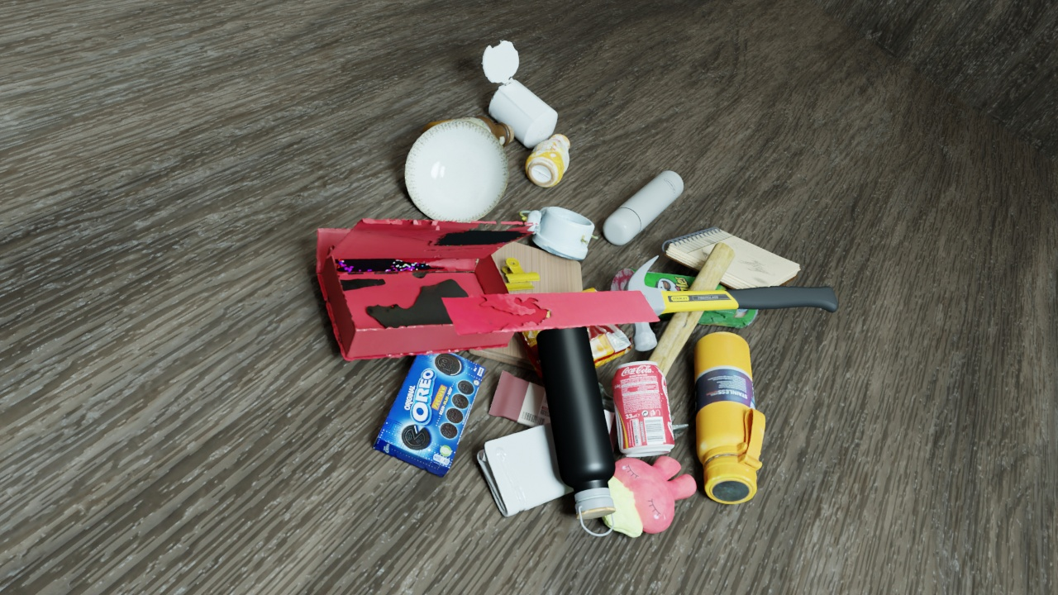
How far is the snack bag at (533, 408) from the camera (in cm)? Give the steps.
Edges: (497, 385), (614, 426)
True size ≈ 14.7 cm
Size in the image = √((614 - 497)² + (426 - 385)²) = 124 px
Focal length ≈ 760 px
Distance from the camera = focal length · true size / size in the image = 760 · 14.7 / 124 = 90.1 cm
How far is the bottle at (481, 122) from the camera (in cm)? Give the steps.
Edges: (427, 123), (513, 139)
True size ≈ 13.6 cm
Size in the image = √((513 - 427)² + (139 - 123)²) = 87 px
Distance from the camera = focal length · true size / size in the image = 760 · 13.6 / 87 = 118.8 cm
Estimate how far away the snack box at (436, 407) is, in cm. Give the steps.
Edges: (455, 354), (409, 464)
True size ≈ 13.2 cm
Size in the image = √((455 - 409)² + (464 - 354)²) = 119 px
Distance from the camera = focal length · true size / size in the image = 760 · 13.2 / 119 = 84.3 cm
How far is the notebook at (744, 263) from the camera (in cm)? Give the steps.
Edges: (675, 237), (781, 284)
True size ≈ 18.3 cm
Size in the image = √((781 - 675)² + (284 - 237)²) = 116 px
Distance from the camera = focal length · true size / size in the image = 760 · 18.3 / 116 = 119.9 cm
